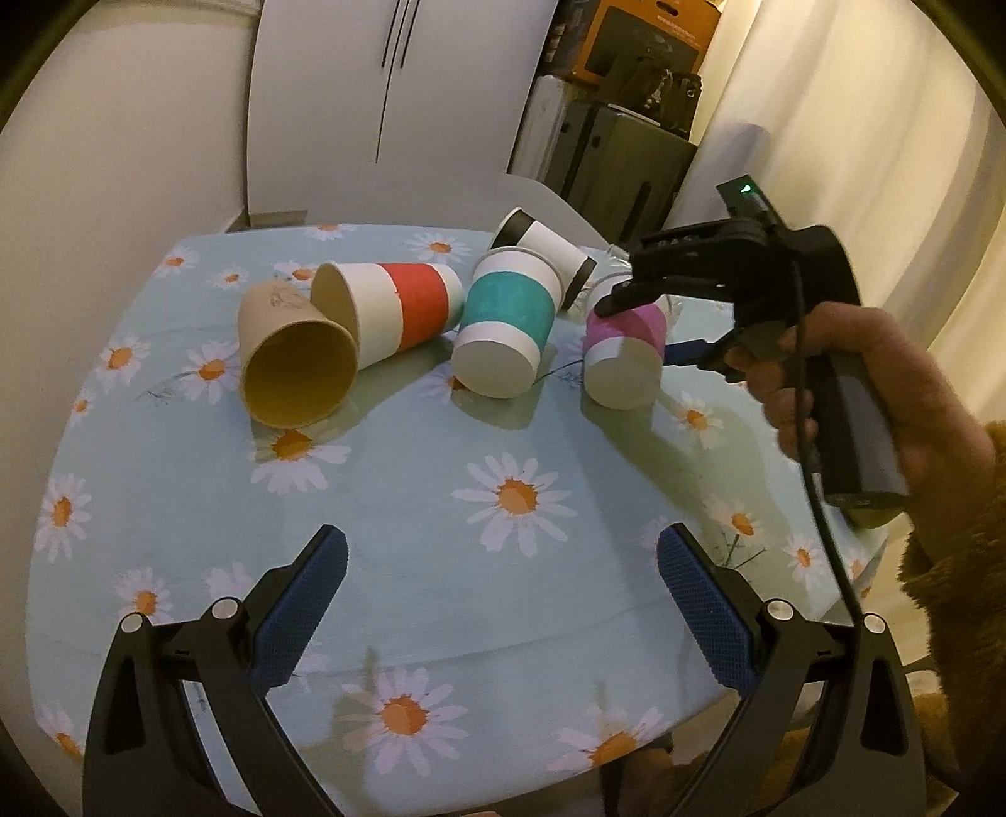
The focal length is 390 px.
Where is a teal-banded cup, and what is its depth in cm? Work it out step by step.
Location: (515, 296)
Endpoints: (464, 309), (548, 335)
Span in the image = sqrt((548 - 464)^2 + (335 - 309)^2) = 88 px
Actual span ≈ 5.6 cm
Distance = focal length * actual span / span in the image = 390 * 5.6 / 88 = 24.8 cm
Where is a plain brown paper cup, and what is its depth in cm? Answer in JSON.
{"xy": [298, 359], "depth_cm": 20.8}
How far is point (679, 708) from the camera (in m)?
0.150
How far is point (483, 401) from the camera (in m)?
0.258
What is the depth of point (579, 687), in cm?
15.3
